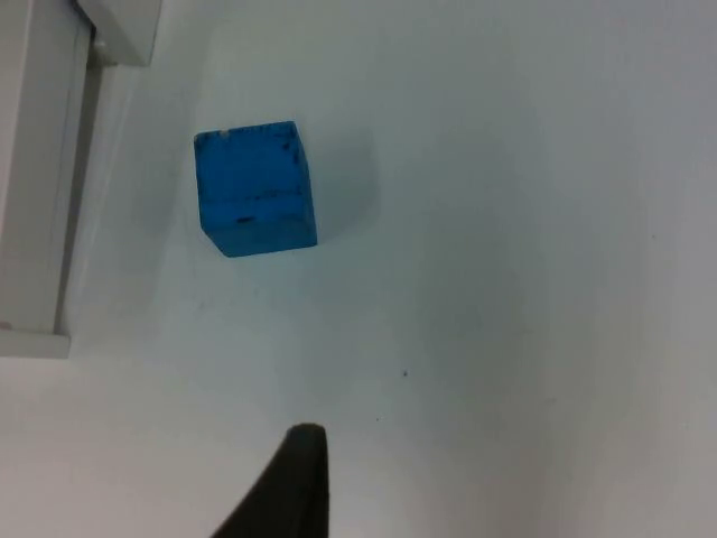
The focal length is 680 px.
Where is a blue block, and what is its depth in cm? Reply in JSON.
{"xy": [252, 168], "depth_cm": 32.2}
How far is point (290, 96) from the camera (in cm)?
38.8
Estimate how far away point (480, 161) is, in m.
0.374
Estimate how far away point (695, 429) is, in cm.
33.5
